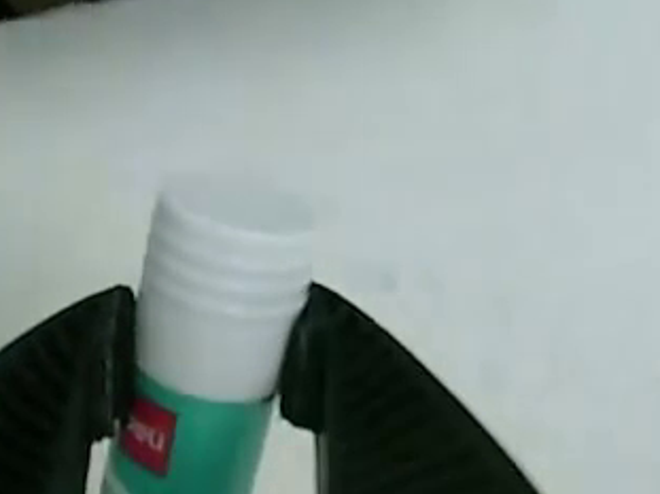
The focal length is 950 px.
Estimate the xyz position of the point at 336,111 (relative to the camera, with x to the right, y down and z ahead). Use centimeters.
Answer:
(0.3, -6.0, 41.9)

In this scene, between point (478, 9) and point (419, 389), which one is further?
point (478, 9)

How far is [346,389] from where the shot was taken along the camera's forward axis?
118mm

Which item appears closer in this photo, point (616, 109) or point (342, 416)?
point (342, 416)

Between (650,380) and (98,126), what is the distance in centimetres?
25.8

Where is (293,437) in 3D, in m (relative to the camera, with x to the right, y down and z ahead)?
(-0.014, 0.072, 0.373)

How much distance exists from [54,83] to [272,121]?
0.117m

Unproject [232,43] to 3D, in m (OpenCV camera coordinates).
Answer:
(-0.046, -0.096, 0.442)

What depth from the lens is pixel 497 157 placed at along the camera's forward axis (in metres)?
0.398

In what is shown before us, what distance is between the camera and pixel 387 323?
38.3 cm

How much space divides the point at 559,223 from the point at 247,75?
15.3 centimetres

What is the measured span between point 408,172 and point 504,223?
44mm

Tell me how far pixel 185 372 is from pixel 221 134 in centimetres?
30.2

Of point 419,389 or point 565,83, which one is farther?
point 565,83

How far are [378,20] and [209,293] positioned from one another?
32.4 cm

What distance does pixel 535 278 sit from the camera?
0.378 meters

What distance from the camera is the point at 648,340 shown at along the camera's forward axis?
36.3cm

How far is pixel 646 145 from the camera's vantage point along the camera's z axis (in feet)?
1.275

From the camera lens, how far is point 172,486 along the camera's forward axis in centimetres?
14.2

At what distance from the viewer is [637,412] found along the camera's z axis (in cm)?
35.5

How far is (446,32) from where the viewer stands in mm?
422
